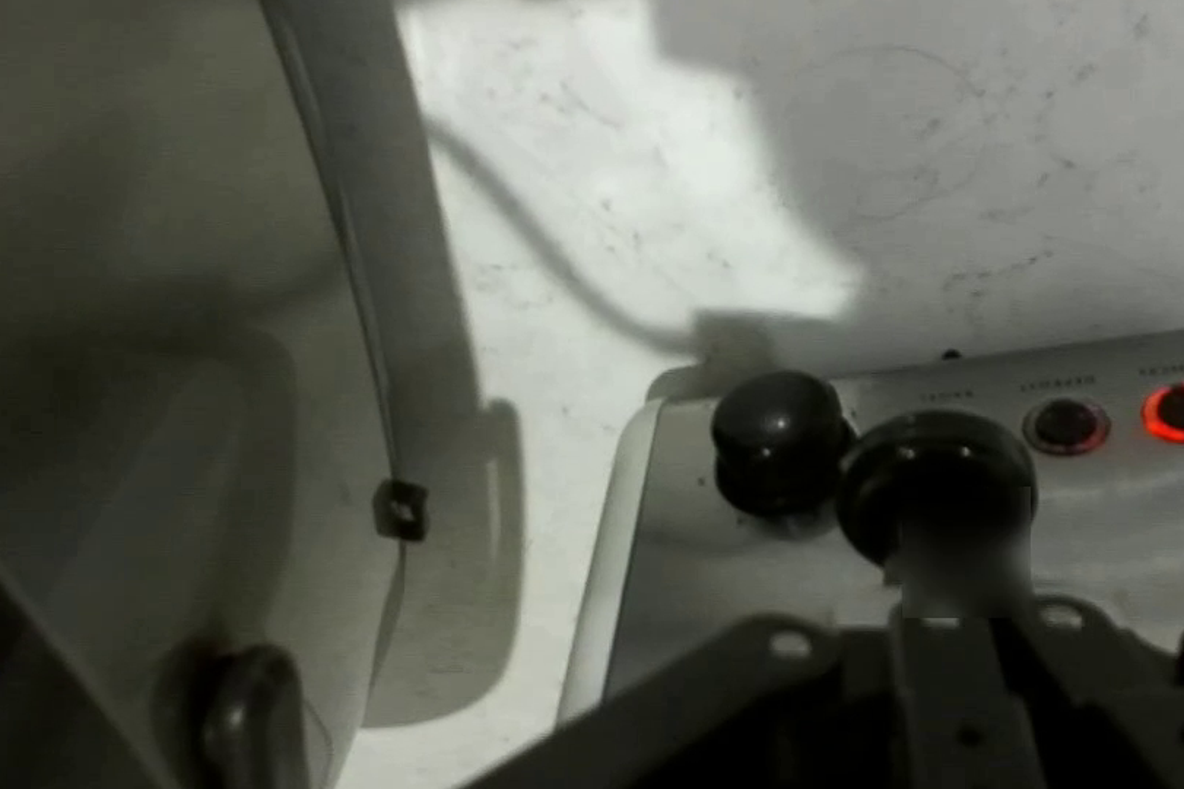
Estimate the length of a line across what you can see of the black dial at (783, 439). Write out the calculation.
Physical span ≈ 2.8 cm
Edges: (777, 373), (790, 516)
Span in the image = √((790 − 777)² + (516 − 373)²) = 144 px
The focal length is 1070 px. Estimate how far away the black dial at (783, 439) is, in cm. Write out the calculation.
Distance from the camera = focal length × physical span ÷ span in the image = 1070 × 2.8 ÷ 144 = 20.8 cm
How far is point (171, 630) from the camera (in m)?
0.153
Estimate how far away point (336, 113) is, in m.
0.224
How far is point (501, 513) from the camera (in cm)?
31.9
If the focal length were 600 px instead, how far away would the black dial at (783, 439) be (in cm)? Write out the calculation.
Distance from the camera = focal length × physical span ÷ span in the image = 600 × 2.8 ÷ 144 = 11.7 cm
